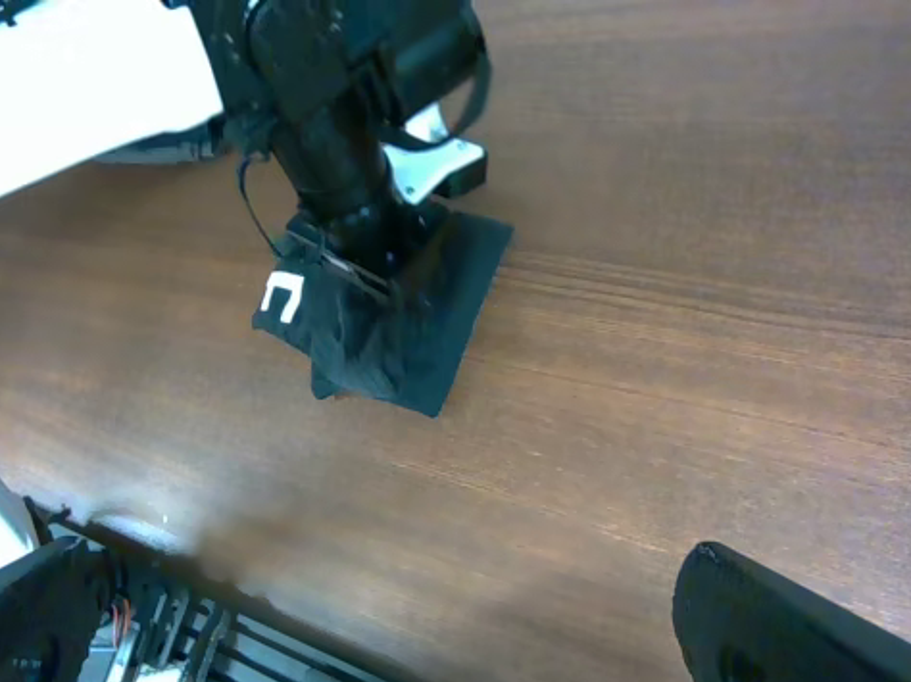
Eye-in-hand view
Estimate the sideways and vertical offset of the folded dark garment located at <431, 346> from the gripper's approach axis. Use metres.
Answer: 0.035 metres right and 0.153 metres down.
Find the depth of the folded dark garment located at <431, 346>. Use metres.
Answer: 0.534 metres.
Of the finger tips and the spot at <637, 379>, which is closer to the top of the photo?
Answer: The spot at <637, 379>.
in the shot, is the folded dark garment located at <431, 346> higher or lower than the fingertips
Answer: Higher.
